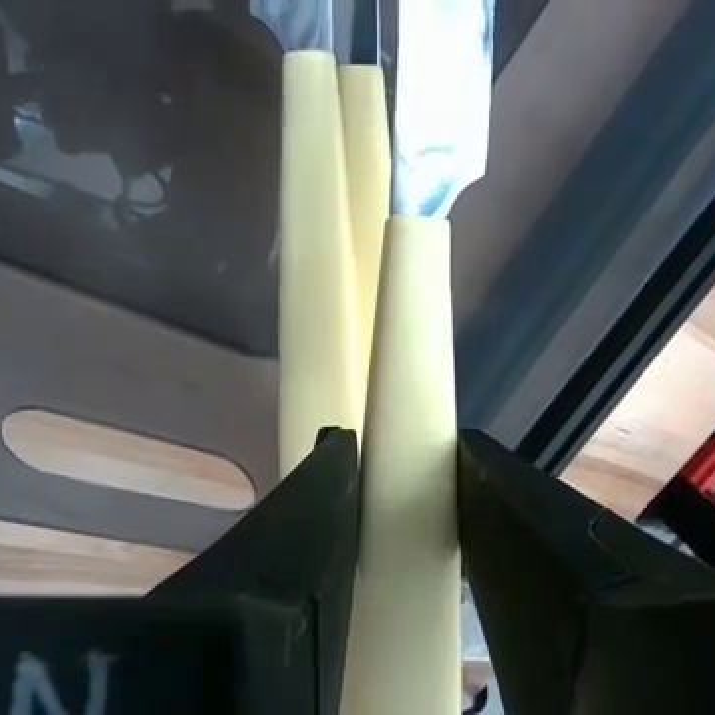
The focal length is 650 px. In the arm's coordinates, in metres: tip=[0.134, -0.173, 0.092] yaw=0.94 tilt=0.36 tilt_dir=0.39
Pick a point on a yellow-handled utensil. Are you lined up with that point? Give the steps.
Yellow-handled utensil: pixel (410, 298)
Spot straight below the gripper: (369, 378)
Offset right in the image ≈ 0.000 m
Offset up in the image ≈ 0.027 m
Image right, in the arm's axes = (cos(yaw), sin(yaw)) = (cos(0.94), sin(0.94)) = (0.590, 0.808)
Image up, in the arm's axes = (-sin(yaw), cos(yaw)) = (-0.808, 0.590)
Move = offset right × image right + offset up × image up = 0.000 × (0.590, 0.808) + 0.027 × (-0.808, 0.590) = (-0.022, 0.016) m
New position = tip + move = (0.134, -0.173) + (-0.022, 0.016) = (0.112, -0.157) m
Length of the move = √((-0.022)² + 0.016²) = 0.027 m
Lined up (within 0.02 m)? 0.027 ≥ 0.02, so no
